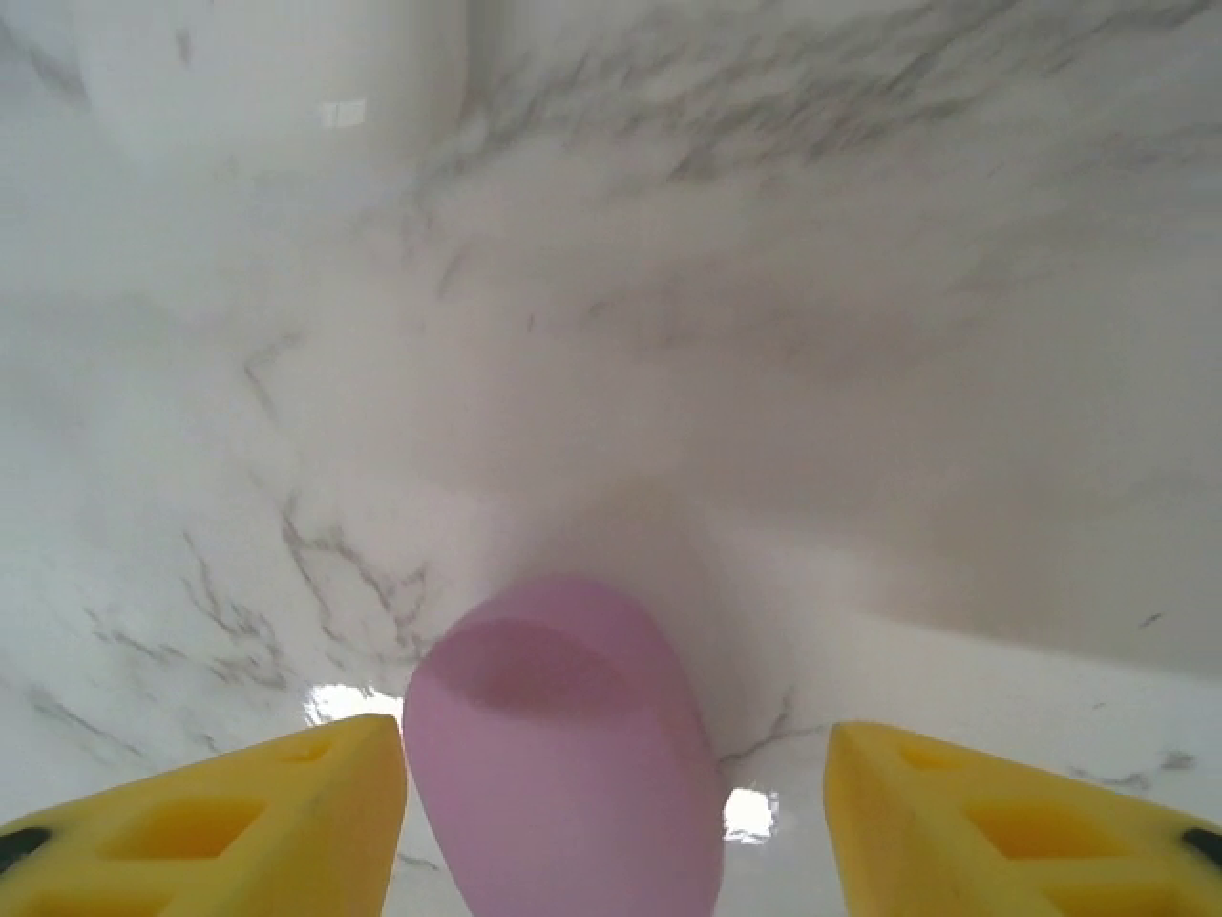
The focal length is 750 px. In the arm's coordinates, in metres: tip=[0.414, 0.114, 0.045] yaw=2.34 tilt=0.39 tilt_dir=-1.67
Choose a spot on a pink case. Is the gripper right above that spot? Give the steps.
Pink case: pixel (564, 746)
Spot straight below the gripper: (629, 727)
Error right in the picture ~ -0.008 m
Error up in the picture ~ -0.003 m
Picture right, in the arm's axes = (cos(yaw), sin(yaw)) = (cos(2.34), sin(2.34)) = (-0.696, 0.718)
Picture up, in the arm's axes = (-sin(yaw), cos(yaw)) = (-0.718, -0.696)
Move = error right * picture right + error up * picture up = -0.008 * (-0.696, 0.718) + (-0.003) * (-0.718, -0.696) = (0.008, -0.004) m
Goal = tip + move = (0.414, 0.114) + (0.008, -0.004) = (0.422, 0.110) m
Length of the move = sqrt(0.008**2 + (-0.004)**2) = 0.009 m
Lined up (within 0.02 m)? 0.009 < 0.02, so yes
